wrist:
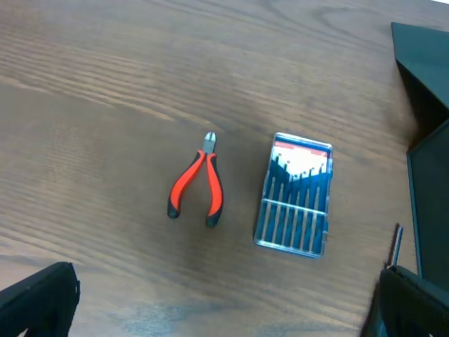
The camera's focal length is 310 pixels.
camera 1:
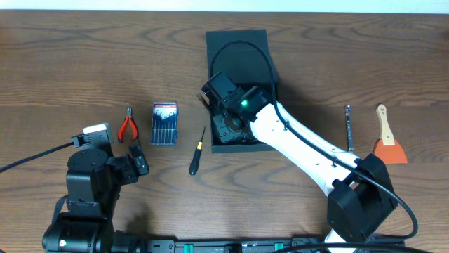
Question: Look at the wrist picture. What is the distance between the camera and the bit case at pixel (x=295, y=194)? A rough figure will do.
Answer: 33cm.

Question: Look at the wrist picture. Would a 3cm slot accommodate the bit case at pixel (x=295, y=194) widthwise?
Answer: Nope.

